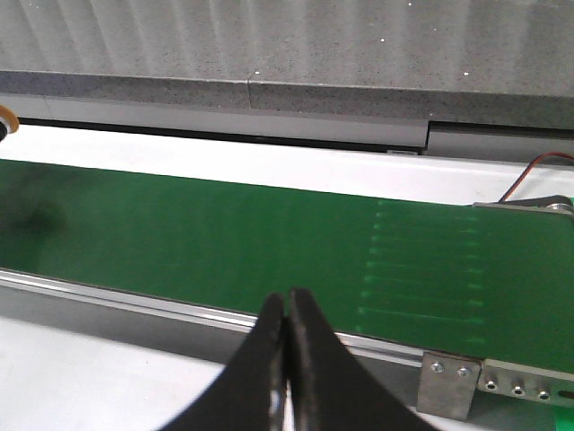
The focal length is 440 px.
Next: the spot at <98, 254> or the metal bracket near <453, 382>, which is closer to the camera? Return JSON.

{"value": "metal bracket near <453, 382>"}

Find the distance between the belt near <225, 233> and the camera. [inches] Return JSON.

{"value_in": 14.9}

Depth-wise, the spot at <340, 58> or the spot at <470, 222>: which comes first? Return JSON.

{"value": "spot at <470, 222>"}

